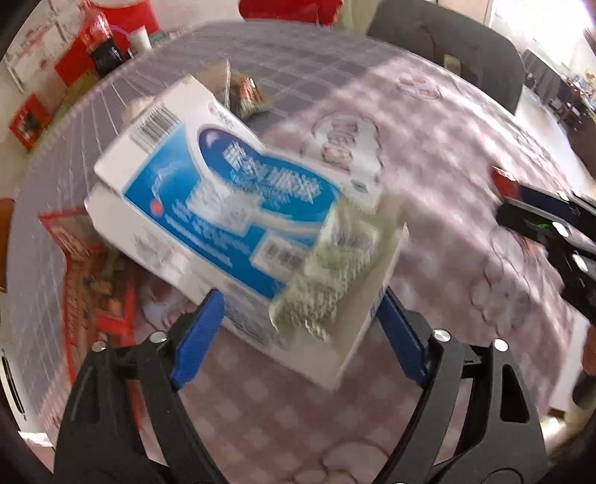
Distance of the spot at 136,111 from camera < 10 in?
1) No
2) Yes
2) Yes
The spot at 219,47 and the green packet at 328,272: which one is nearer to the camera?
1) the green packet at 328,272
2) the spot at 219,47
1) the green packet at 328,272
Please determine how far apart the spot at 489,237 and the green packet at 328,272 are.
1) 3 in
2) 2 in
3) 5 in
3) 5 in
